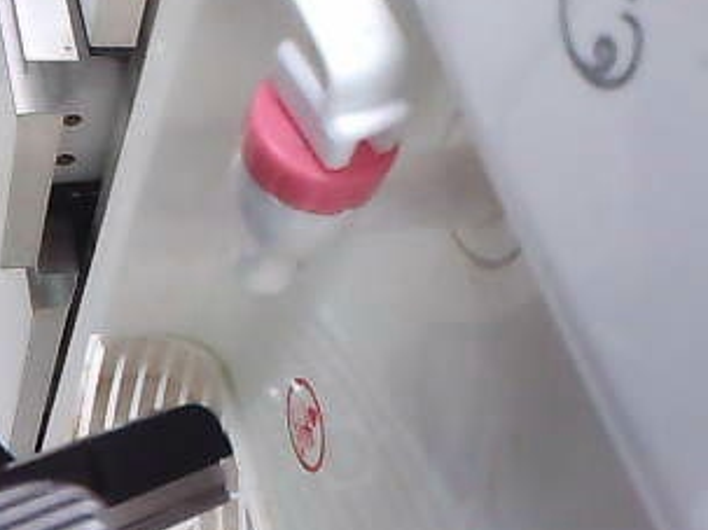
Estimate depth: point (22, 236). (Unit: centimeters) Looks like 42.8 cm.
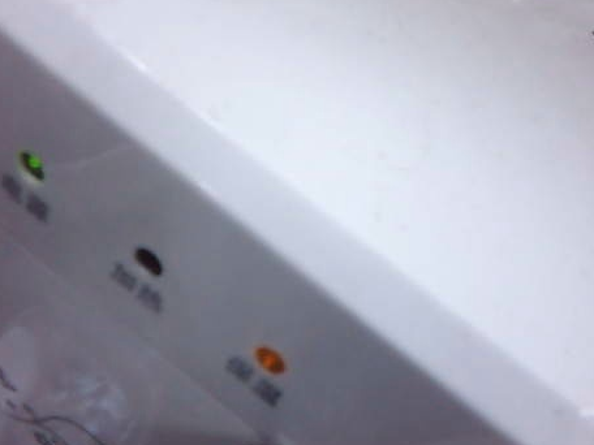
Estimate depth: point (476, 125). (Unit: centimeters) Looks like 10.7 cm.
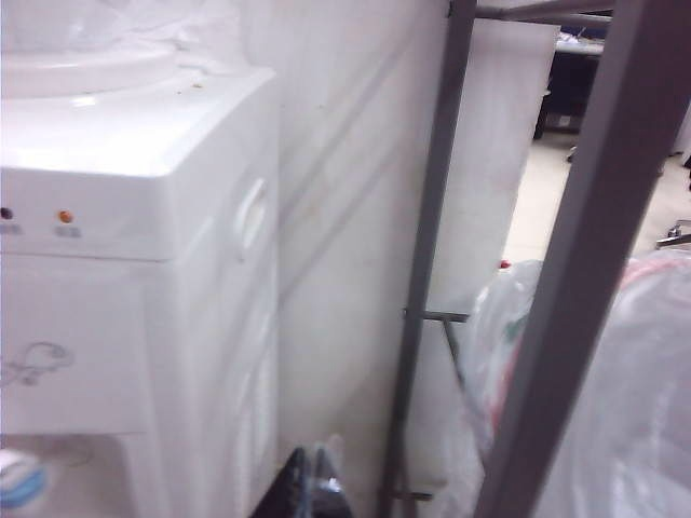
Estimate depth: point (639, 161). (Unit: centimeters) Looks like 13.7 cm.
